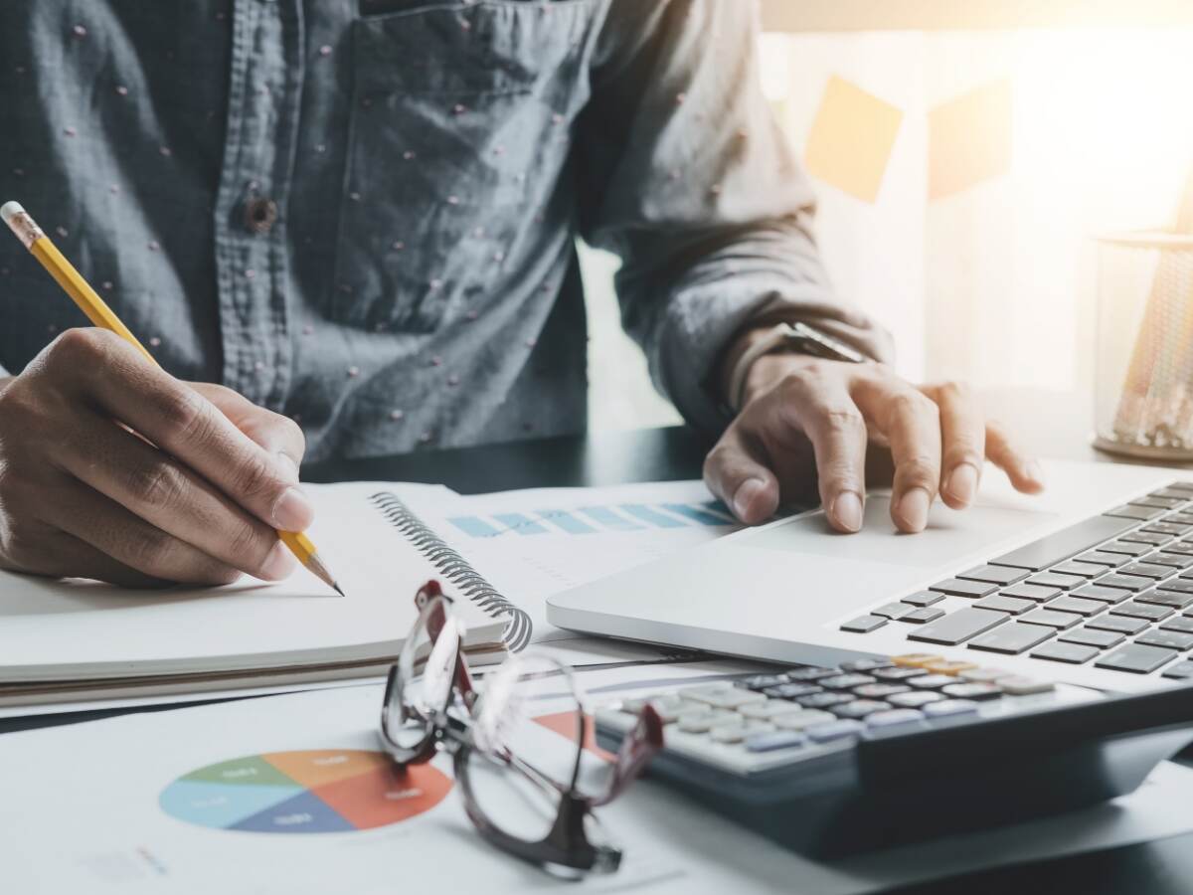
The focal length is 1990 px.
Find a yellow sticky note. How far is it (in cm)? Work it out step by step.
Location: (852, 139)
Edges: (852, 84), (852, 195)
Size in the image = 195 − 84 = 111 px
True size ≈ 7.6 cm
Depth = focal length × true size / size in the image = 1990 × 7.6 / 111 = 136.3 cm
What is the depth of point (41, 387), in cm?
66.3
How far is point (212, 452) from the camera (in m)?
0.650
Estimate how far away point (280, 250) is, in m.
0.977
